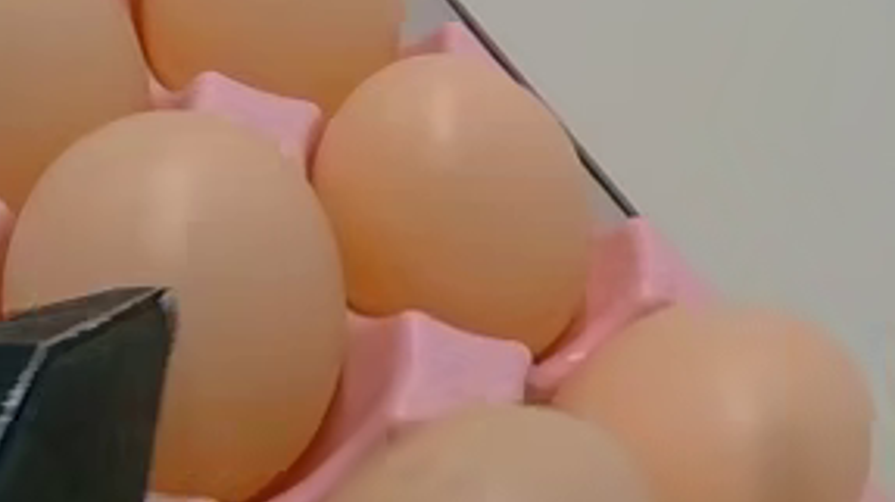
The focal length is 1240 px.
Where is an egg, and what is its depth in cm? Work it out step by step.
Location: (179, 201)
Endpoints: (76, 147), (314, 436)
Size in pixels = sqrt((314 - 76)**2 + (436 - 147)**2) = 374 px
Physical size ~ 4.3 cm
Distance = focal length * physical size / size in pixels = 1240 * 4.3 / 374 = 14.3 cm
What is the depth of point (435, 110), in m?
0.162
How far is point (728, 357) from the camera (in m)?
0.150
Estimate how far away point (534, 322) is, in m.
0.160
